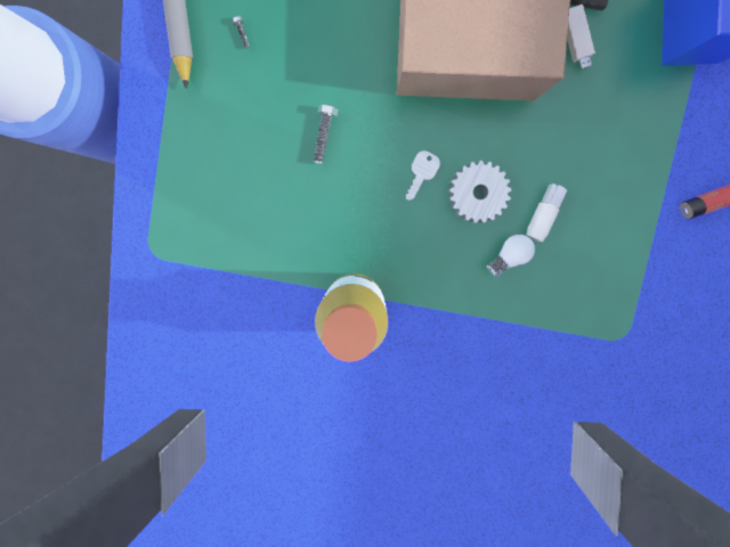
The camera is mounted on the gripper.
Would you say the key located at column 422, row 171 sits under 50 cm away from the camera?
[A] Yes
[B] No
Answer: A
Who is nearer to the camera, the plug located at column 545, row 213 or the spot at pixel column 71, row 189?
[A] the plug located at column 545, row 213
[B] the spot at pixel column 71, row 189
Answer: A
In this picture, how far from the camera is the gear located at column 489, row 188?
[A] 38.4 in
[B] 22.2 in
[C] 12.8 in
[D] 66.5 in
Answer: C
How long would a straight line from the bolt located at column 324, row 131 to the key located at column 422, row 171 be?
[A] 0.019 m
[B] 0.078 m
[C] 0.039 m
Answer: B
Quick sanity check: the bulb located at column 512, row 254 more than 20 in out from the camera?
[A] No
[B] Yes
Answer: A
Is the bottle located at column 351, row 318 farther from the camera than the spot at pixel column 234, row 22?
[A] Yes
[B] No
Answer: B
